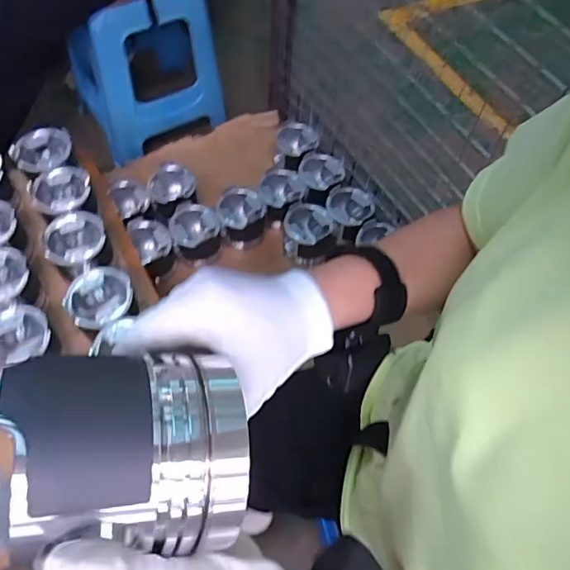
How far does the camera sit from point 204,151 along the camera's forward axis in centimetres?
121.6

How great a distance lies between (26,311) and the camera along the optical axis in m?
0.743

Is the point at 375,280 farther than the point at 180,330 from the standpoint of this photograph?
Yes

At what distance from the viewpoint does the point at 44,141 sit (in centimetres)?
92.6

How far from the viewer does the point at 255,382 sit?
28.5 cm

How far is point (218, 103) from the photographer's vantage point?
4.600 ft

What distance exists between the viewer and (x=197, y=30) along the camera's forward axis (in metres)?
1.226

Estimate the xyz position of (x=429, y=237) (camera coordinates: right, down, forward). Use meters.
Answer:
(0.113, -0.037, 0.391)

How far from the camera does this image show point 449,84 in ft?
2.304

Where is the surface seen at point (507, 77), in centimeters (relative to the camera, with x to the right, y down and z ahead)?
(27.0, -25.2, 61.1)

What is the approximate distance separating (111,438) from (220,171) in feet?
3.482

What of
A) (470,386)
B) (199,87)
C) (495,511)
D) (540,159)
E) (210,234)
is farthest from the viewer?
(199,87)

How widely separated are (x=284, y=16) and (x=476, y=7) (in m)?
0.582

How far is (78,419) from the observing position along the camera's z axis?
0.755 feet

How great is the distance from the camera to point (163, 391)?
25.5cm

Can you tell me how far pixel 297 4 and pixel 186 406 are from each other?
1.026m

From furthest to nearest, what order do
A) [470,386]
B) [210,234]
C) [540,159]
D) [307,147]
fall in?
[307,147] > [210,234] > [540,159] > [470,386]

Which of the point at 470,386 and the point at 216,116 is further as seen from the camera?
the point at 216,116

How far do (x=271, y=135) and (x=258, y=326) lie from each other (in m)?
1.050

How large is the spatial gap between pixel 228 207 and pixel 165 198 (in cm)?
12.7

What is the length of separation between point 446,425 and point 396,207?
757mm

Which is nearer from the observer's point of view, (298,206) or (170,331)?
(170,331)

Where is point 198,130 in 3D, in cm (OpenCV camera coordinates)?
(-24.6, -44.1, 143.3)
